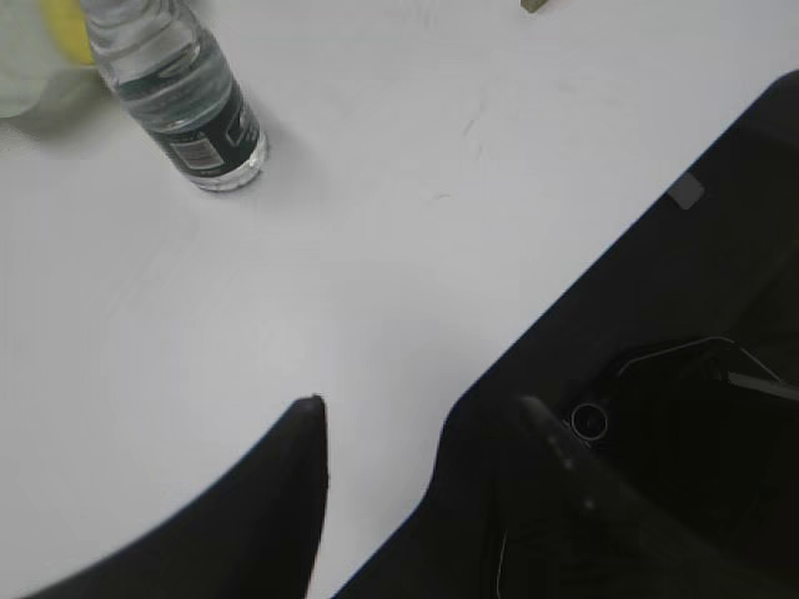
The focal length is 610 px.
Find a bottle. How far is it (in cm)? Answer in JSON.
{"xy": [165, 65], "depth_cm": 28.8}
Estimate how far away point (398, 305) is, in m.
0.370
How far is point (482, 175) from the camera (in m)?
0.393
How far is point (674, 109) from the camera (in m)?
0.399
